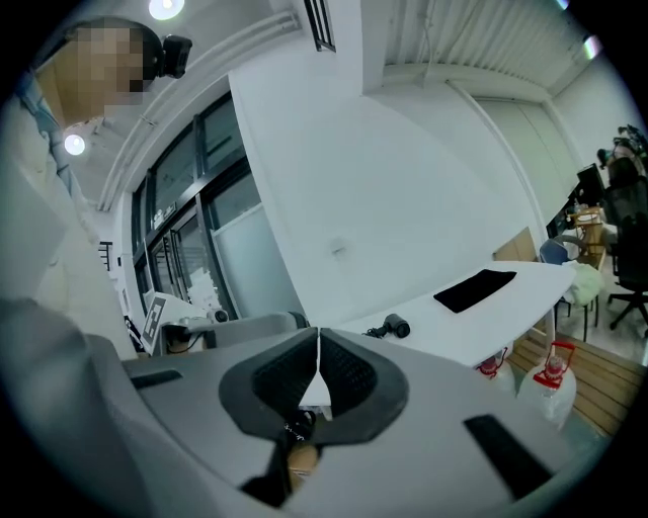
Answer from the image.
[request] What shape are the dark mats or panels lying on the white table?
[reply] The dark panel on the white table is flat and roughly rectangular.
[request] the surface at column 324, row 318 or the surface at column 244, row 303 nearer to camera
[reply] the surface at column 324, row 318
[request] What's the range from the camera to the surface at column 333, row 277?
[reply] 1009 mm
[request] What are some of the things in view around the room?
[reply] A white table, a black office chair, large bottles with red tops, dark-framed windows, ceiling lights and a person.
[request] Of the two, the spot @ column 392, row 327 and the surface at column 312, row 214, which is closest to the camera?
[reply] the spot @ column 392, row 327
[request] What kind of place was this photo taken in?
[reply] It was taken indoors, in a bright room with white walls that looks like an office or workspace.
